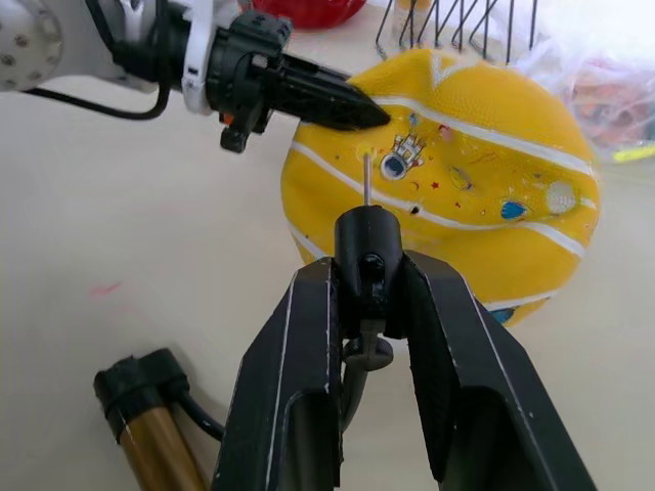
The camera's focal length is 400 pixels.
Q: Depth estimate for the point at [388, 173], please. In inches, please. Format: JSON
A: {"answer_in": 9.3}
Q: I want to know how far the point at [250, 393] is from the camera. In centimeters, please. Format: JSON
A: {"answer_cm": 6.1}
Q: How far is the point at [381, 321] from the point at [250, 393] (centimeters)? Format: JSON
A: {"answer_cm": 3.5}
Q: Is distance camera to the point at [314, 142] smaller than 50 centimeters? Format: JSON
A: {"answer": true}
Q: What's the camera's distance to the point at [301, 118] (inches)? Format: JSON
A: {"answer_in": 9.7}
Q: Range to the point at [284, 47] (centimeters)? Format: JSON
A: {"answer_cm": 23.6}
